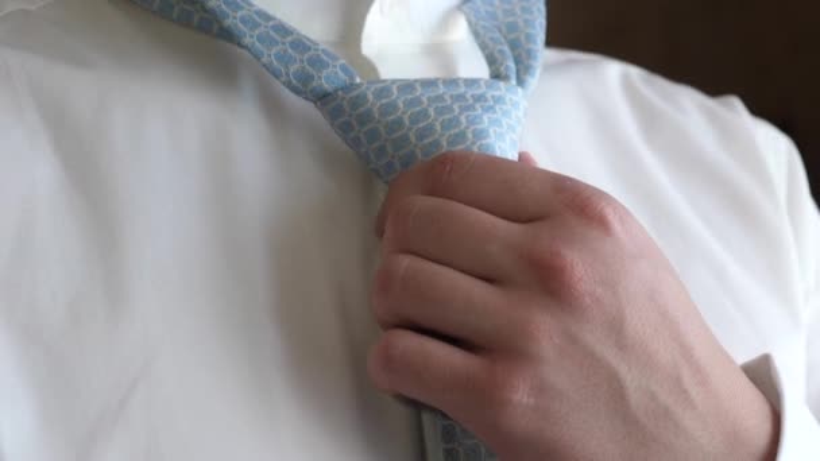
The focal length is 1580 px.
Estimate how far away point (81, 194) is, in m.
0.391
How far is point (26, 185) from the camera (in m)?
0.385
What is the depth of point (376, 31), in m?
0.443
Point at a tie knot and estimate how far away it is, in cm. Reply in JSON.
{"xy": [425, 119], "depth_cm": 40.2}
